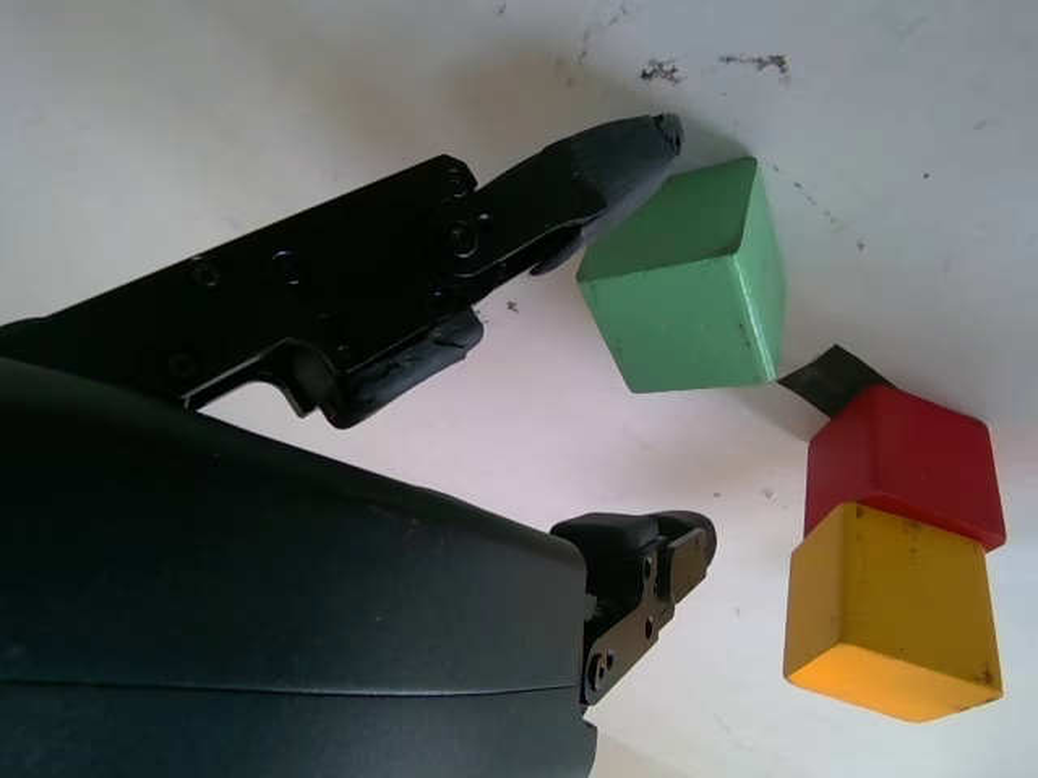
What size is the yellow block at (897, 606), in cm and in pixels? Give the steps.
Real size ≈ 6.4 cm
Opposite edges: (889, 714), (904, 518)
Size in the image = √((904 - 889)² + (714 - 518)²) = 197 px
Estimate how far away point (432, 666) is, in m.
0.071
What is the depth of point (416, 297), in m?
0.089
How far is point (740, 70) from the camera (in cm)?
17.1
